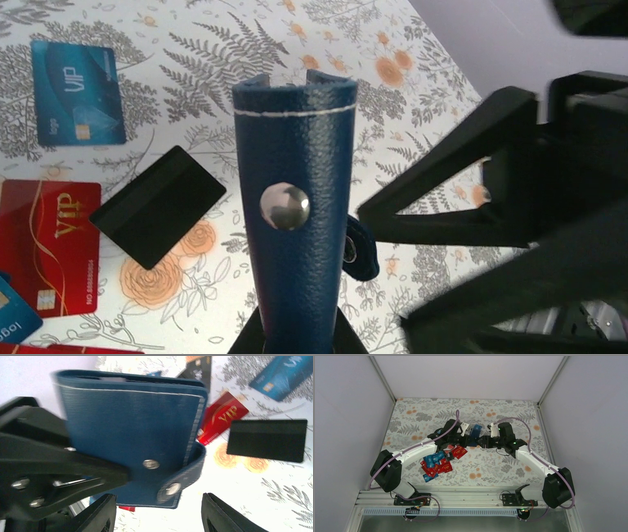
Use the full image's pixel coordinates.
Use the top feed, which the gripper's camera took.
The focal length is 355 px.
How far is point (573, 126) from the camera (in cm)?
11.6
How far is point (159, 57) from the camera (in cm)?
29.7
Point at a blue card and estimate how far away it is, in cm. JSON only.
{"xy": [77, 92], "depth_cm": 25.6}
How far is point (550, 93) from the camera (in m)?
0.139
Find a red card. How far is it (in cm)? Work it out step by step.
Position in the image: (50, 246)
Edge pixels: (43, 317), (48, 181)
Size in pixels = sqrt((48 - 43)**2 + (317 - 181)**2) = 136 px
Physical size ~ 8.4 cm
Depth = focal length * physical size / size in pixels = 355 * 8.4 / 136 = 21.9 cm
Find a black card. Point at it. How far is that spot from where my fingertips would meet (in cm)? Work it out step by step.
Where the fingertips would meet: pixel (299, 324), depth ~ 9.5 cm
Black card: pixel (158, 205), depth ~ 25.4 cm
Ahead = object depth - fingertip depth = 25.4 - 9.5 = 15.9 cm
Right of the fingertips ~ -9.8 cm
Down from the fingertips ~ -2.8 cm
Straight-line distance = sqrt(ahead**2 + right**2 + down**2) = sqrt(15.9**2 + (-9.8)**2 + (-2.8)**2) = 18.9 cm
